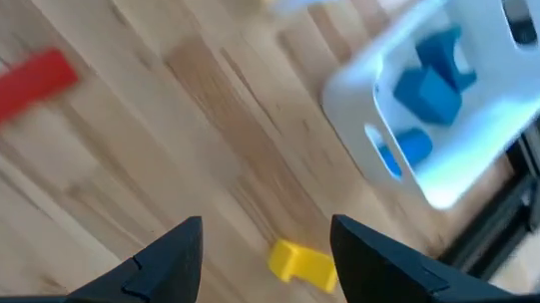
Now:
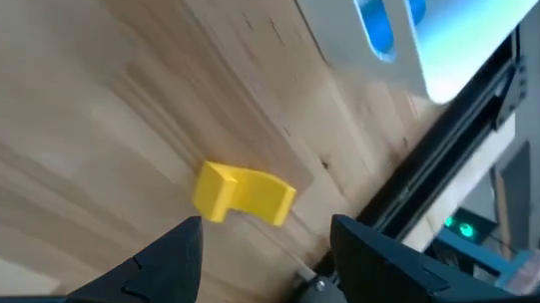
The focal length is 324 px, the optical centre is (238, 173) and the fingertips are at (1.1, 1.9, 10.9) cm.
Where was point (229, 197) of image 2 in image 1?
[293, 265]
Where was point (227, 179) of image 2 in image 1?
[292, 251]
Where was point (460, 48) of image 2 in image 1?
[452, 172]
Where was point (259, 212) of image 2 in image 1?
[314, 280]
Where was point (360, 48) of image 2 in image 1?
[383, 171]
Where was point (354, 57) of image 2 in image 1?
[381, 176]
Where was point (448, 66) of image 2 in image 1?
[444, 184]
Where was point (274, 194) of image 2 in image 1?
[325, 267]
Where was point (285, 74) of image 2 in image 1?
[335, 185]
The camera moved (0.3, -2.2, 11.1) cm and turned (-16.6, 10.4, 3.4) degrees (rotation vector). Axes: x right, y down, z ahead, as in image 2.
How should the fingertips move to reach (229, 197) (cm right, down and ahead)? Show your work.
Same point in image 1: (293, 265)
Lens distortion: small
Corrected for the turn = (293, 265) rotated by (16.6, -10.4, -3.4) degrees = (235, 166)
Parallax in y = 166 - 197 = -31 px
Pixels from centre = 166 - 173 = -7 px
Depth = (focal length × move down - pixels from centre × move ahead) / parallax = (324 × (-2.2) - (-7) × 11.1) / (-31) = (-712.8 - (-77.7)) / (-31) = -635.1 / (-31) = 20.5 cm
Right of the camera = (x - centre x) × depth / focal length = (229 - 238) × 20.5 / 324 = -0.6 cm
Down from the camera = (y - centre y) × depth / focal length = (197 - 173) × 20.5 / 324 = 1.5 cm
Offset = (right, down, depth) - fingertips = (-0.6, 1.5, 20.5) - (1.1, 1.9, 10.9) = (-1.7, -0.4, 9.6) cm
Would closing now pinch that exact spot? no
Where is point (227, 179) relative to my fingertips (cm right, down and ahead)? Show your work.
Same point in image 1: (292, 251)
Lens distortion: small
Corrected for the turn = (292, 251) rotated by (16.6, -10.4, -3.4) degrees = (233, 154)
Parallax in y = 154 - 179 = -25 px
Pixels from centre = 154 - 173 = -19 px
Depth = (focal length × move down - pixels from centre × move ahead) / parallax = (324 × (-2.2) - (-19) × 11.1) / (-25) = (-712.8 - (-210.9)) / (-25) = -501.9 / (-25) = 20.1 cm
Right of the camera = (x - centre x) × depth / focal length = (227 - 238) × 20.1 / 324 = -0.7 cm
Down from the camera = (y - centre y) × depth / focal length = (179 - 173) × 20.1 / 324 = 0.4 cm
Offset = (right, down, depth) - fingertips = (-0.7, 0.4, 20.1) - (1.1, 1.9, 10.9) = (-1.8, -1.5, 9.2) cm
Would closing now pinch that exact spot? no
